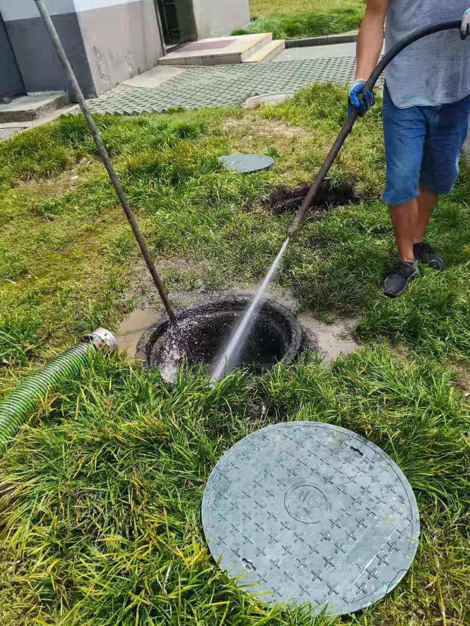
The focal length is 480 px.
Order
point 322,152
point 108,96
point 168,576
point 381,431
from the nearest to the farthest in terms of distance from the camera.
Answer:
1. point 168,576
2. point 381,431
3. point 322,152
4. point 108,96

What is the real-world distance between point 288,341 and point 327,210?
1.82 meters

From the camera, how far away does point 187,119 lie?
641 centimetres

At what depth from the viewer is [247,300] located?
3119 millimetres

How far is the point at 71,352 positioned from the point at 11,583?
1.16 m

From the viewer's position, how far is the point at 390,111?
2.66 metres

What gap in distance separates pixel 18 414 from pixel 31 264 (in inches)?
72.6

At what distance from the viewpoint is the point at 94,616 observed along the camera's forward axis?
1670mm

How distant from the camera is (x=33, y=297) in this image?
3423mm

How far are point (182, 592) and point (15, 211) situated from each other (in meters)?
4.00

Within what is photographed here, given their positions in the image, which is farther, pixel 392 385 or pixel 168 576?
pixel 392 385

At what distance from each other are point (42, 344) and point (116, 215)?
70.6 inches

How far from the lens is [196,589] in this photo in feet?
5.54

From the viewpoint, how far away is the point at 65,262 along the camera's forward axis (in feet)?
12.6

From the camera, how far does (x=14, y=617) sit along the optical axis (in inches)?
67.8

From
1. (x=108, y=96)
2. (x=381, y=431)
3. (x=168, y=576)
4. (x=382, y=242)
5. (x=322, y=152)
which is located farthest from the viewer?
(x=108, y=96)

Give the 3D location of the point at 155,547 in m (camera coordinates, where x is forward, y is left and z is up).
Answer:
(1.83, 0.31, -0.90)

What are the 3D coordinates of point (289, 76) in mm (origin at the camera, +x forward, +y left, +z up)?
(8526, -978, 4235)

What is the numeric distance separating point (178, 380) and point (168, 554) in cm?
87

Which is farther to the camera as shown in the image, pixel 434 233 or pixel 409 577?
pixel 434 233

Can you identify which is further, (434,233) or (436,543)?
(434,233)

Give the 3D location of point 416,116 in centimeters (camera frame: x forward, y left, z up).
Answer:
(260, -99, 107)

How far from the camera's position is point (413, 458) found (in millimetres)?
2068
